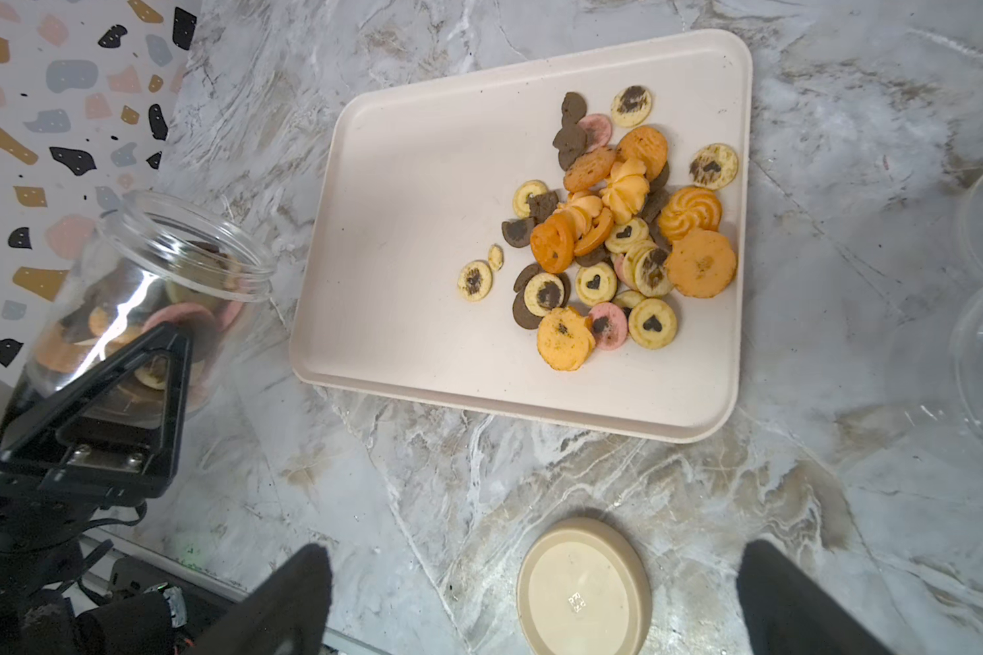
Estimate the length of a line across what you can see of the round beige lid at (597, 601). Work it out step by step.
Physical span ~ 8.2 cm
Edges: (517, 601), (649, 601)
Apparent span = 649 - 517 = 132 px
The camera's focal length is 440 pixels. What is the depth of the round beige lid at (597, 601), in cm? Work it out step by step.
Depth = focal length * physical span / apparent span = 440 * 8.2 / 132 = 27.3 cm
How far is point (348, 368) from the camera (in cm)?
39.2
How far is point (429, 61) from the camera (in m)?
0.43
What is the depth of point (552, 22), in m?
0.38
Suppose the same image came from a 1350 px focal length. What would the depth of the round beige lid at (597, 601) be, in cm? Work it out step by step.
Depth = focal length * physical span / apparent span = 1350 * 8.2 / 132 = 83.9 cm
